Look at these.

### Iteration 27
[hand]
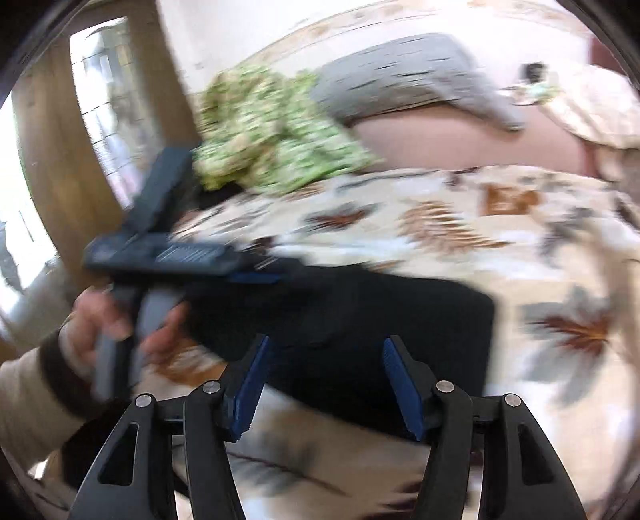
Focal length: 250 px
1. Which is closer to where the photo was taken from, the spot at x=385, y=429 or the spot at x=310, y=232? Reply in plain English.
That's the spot at x=385, y=429.
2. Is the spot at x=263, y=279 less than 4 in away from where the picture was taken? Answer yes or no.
no
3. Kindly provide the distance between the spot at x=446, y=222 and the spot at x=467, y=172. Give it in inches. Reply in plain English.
Estimated: 9.2 in.
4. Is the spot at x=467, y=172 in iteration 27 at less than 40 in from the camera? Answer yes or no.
yes
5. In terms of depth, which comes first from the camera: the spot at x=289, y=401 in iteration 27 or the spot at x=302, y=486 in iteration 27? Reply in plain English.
The closer one is the spot at x=302, y=486 in iteration 27.

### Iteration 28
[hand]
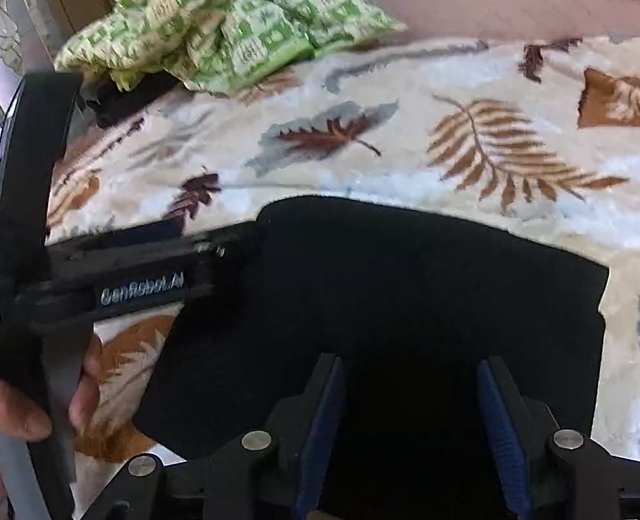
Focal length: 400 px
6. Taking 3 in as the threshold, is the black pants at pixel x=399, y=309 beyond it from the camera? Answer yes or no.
yes
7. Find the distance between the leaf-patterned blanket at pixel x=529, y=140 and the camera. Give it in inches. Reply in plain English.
The depth is 11.1 in.
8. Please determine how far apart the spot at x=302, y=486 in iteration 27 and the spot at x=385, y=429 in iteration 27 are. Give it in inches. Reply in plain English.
Looks like 3.0 in.
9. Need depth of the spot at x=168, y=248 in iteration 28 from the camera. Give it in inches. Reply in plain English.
Looks like 6.2 in.
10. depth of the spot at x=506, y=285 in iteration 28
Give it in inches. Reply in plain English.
It's about 6.4 in away.
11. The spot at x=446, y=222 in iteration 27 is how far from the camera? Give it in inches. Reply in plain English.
It's roughly 13.0 in from the lens.
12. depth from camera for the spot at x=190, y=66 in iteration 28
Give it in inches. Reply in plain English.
That's 24.6 in.
